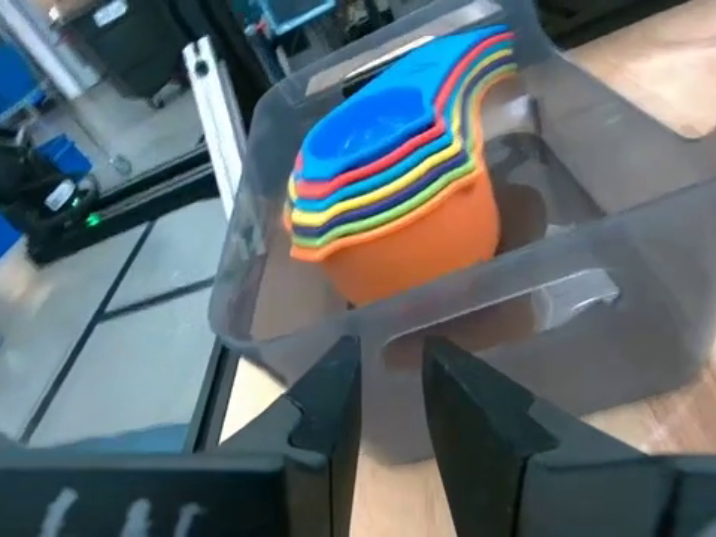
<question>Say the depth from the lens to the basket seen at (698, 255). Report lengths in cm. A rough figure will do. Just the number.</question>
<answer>11</answer>
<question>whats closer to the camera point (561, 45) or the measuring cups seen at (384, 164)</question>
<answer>measuring cups seen at (384, 164)</answer>
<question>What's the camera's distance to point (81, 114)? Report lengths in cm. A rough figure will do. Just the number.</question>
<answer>379</answer>
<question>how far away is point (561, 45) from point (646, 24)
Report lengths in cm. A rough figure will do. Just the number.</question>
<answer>5</answer>
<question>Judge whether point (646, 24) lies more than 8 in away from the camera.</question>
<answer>yes</answer>
